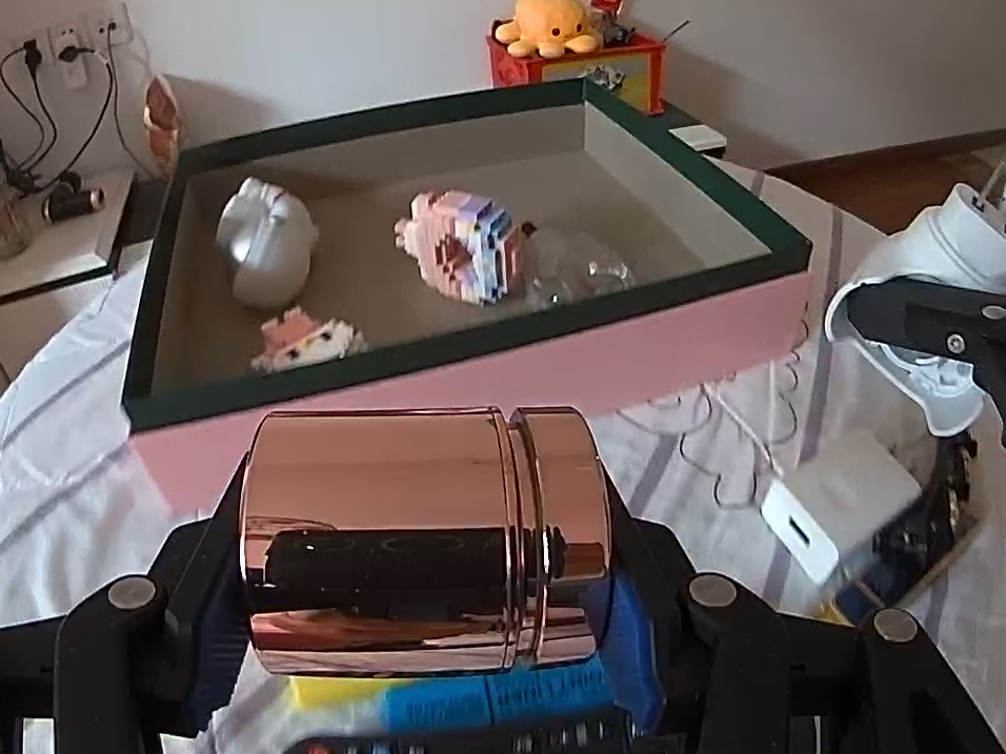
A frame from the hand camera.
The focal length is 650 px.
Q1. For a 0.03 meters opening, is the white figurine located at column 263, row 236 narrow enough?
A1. no

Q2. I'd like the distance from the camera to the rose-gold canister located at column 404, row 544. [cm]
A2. 8.4

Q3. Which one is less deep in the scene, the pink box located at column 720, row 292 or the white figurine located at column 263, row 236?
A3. pink box

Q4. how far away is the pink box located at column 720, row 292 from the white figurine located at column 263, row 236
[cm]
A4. 20.8

